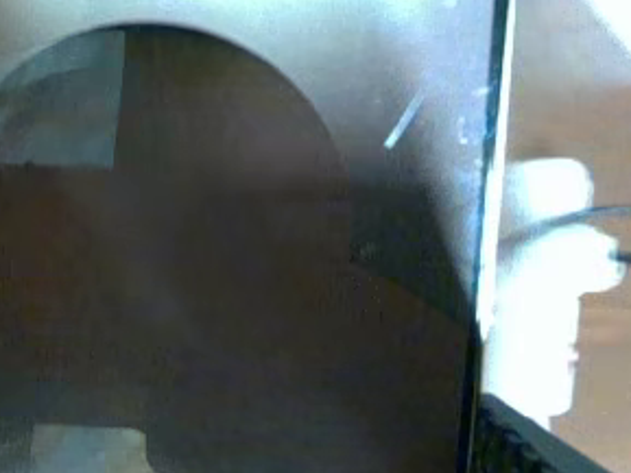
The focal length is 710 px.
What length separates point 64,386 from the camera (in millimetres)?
86

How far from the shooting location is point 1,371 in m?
0.083

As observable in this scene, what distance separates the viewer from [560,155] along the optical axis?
30.20 inches

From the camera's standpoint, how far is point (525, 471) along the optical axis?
0.291ft
